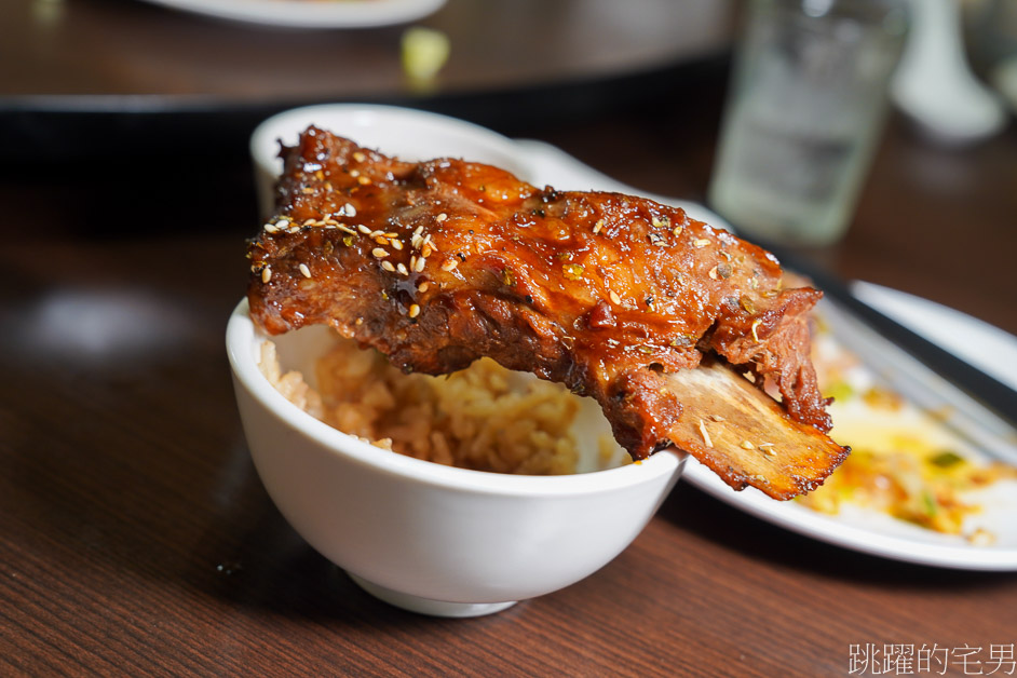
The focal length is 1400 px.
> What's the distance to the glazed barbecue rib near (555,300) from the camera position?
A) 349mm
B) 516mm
A
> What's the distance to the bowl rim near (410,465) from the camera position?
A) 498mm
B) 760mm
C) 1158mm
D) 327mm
D
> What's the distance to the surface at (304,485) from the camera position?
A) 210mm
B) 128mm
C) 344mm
C
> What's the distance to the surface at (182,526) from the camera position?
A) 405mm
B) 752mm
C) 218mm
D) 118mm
A
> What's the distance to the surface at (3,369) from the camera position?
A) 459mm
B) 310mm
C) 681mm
A
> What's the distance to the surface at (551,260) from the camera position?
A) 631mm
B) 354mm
B
